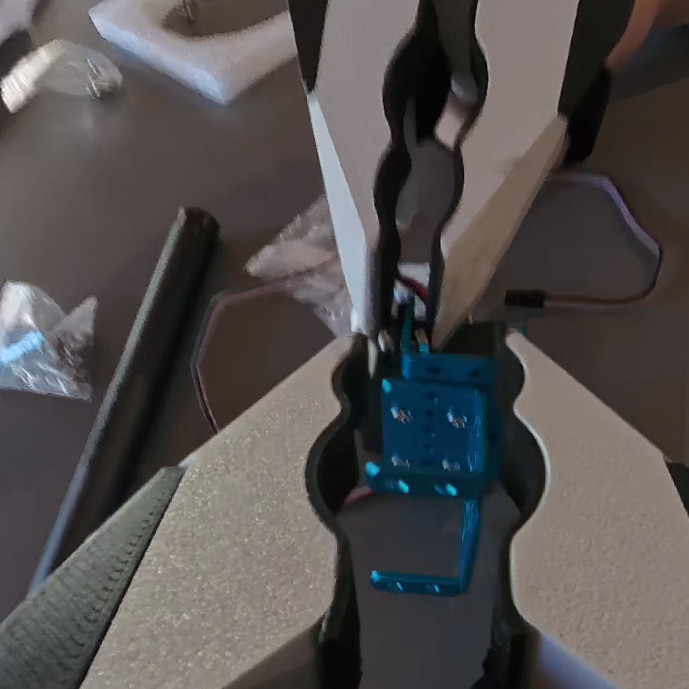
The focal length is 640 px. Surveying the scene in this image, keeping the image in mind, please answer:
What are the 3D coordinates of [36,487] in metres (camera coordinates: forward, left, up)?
(0.232, 0.103, -0.050)

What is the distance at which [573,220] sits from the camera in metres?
0.241

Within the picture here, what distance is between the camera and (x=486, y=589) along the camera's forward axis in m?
0.171

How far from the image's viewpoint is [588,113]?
170mm

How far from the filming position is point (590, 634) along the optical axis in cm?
6.4

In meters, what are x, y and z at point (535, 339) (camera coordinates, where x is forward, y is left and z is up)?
(0.215, -0.067, 0.001)

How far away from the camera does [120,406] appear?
0.737 feet

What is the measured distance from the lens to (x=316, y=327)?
0.242m

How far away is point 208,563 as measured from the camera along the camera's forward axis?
0.080m

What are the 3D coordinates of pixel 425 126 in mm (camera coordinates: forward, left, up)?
(202, -27, 67)

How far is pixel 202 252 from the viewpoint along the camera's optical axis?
26.6 cm

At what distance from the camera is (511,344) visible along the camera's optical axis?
0.121 meters
